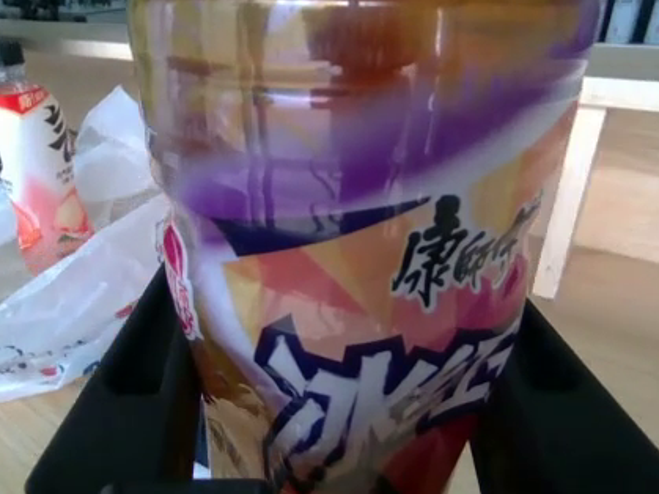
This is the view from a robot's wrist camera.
Who's farther from the camera here, the point at <483, 427> or the point at <76, 110>? The point at <76, 110>
What's the spatial distance between the point at <76, 110> and the point at <453, 269>? 868 mm
From this vantage point, how far off is the point at <434, 255>? 65 mm
From the camera, how far is the point at <384, 277>? 65 mm
depth from camera for the point at <334, 378> 72 mm
